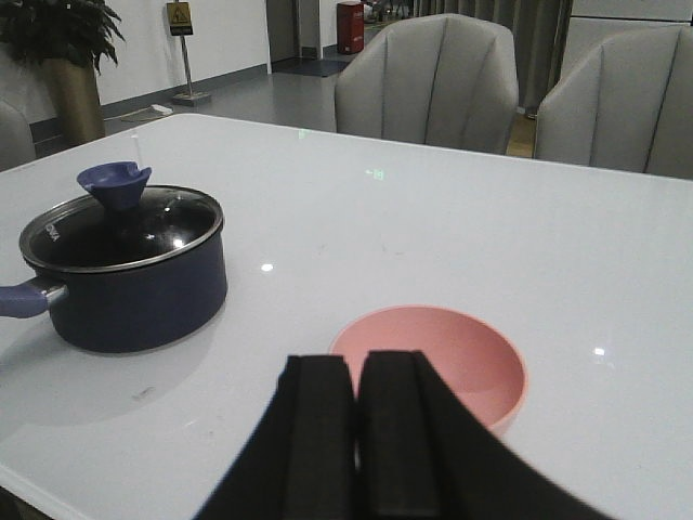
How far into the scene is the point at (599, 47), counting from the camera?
~118.4 cm.

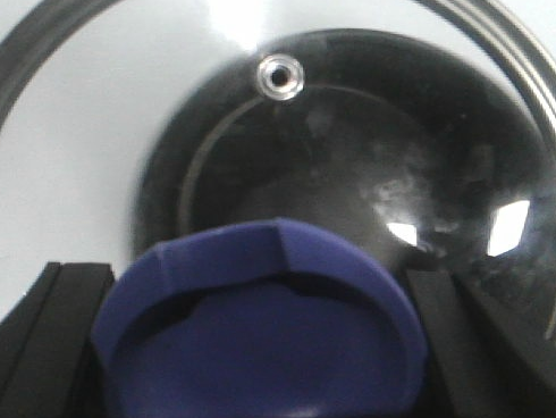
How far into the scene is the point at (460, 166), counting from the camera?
~25.7 cm.

